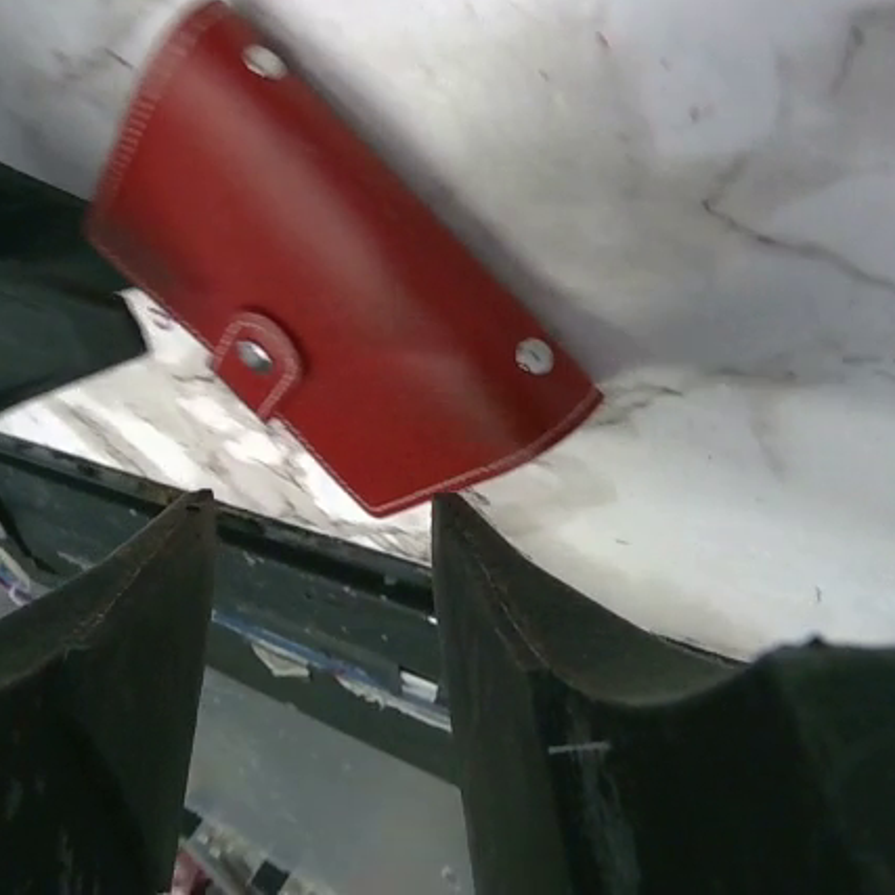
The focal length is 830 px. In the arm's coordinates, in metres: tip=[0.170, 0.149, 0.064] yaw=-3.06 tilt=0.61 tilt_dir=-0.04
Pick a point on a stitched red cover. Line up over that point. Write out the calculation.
Stitched red cover: pixel (344, 313)
Where the gripper would land: (418, 396)
Error right in the image ≈ -0.017 m
Error up in the image ≈ 0.013 m
Image right, in the arm's axes = (cos(yaw), sin(yaw)) = (cos(-3.06), sin(-3.06)) = (-0.997, -0.082)
Image up, in the arm's axes = (-sin(yaw), cos(yaw)) = (0.082, -0.997)
Move = error right · image right + error up · image up = -0.017 · (-0.997, -0.082) + 0.013 · (0.082, -0.997) = (0.018, -0.012) m
Target = tip + move = (0.170, 0.149) + (0.018, -0.012) = (0.188, 0.137) m
Distance to move = √(0.018² + (-0.012)²) = 0.022 m
Lined up before the move (within 0.02 m)? 0.022 ≥ 0.02, so no
